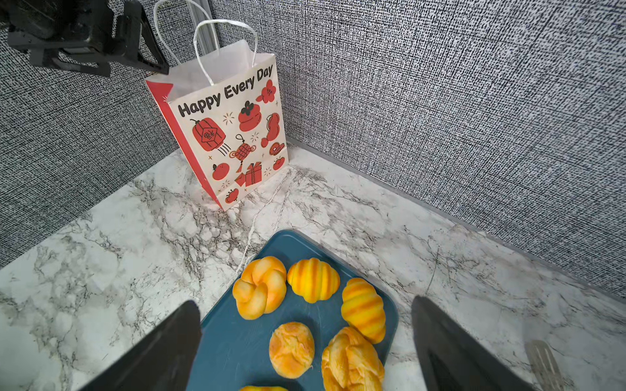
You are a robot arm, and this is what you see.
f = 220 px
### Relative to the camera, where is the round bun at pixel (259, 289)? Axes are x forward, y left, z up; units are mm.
[371, 77, -158]

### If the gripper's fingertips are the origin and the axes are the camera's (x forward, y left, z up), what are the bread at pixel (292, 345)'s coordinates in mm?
[224, 19, -161]

